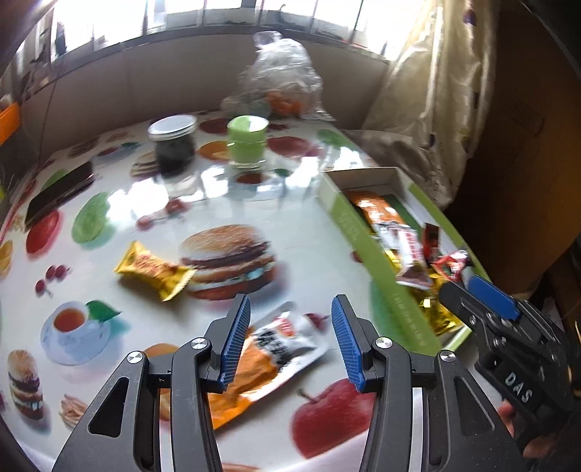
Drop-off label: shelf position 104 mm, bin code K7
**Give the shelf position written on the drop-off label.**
104 mm

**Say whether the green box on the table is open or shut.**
The green box is open at the top.

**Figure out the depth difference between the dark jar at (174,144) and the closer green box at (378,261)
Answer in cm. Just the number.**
5.7

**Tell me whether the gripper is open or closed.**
It is open.

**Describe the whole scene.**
A table with a cover printed with food and drinks stands by a window. On it are wrapped snacks, two jars, a clear plastic bag, a dark flat object and a green box holding more packets. Black gripper fingers reach in from the bottom of the view, and there is a metallic-looking curtain at the back right.

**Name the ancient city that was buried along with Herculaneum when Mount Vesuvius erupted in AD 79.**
The city was Pompeii.

